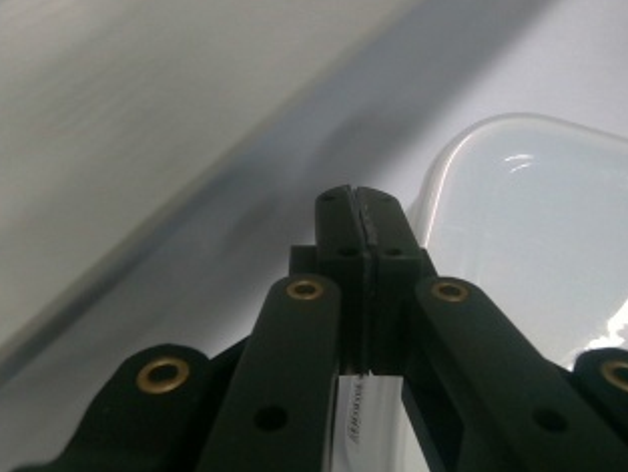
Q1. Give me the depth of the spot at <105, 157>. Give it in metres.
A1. 0.144 m from the camera.

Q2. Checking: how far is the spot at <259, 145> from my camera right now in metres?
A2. 0.167 m or so.

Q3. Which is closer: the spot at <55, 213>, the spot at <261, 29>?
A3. the spot at <55, 213>

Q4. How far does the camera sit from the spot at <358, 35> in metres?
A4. Estimated at 0.172 m.

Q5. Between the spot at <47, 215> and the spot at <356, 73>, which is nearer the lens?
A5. The spot at <47, 215> sits closer.

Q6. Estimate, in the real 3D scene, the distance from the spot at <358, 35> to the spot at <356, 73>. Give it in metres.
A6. Estimated: 0.015 m.

